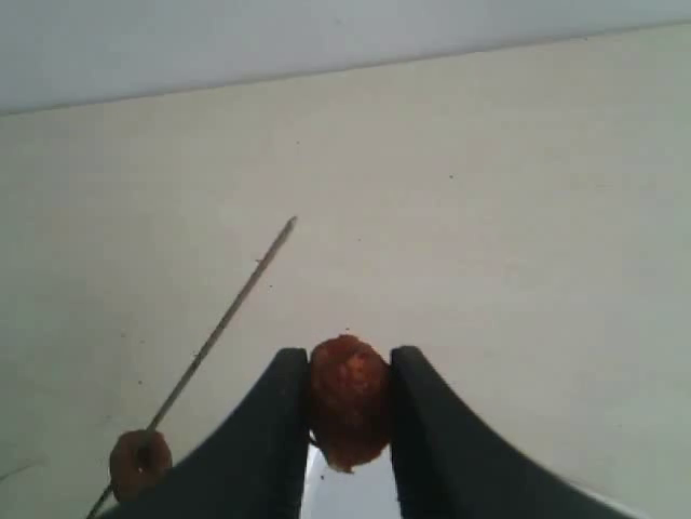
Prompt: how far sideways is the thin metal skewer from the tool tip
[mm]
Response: left 43 mm

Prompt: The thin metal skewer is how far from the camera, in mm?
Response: 382 mm

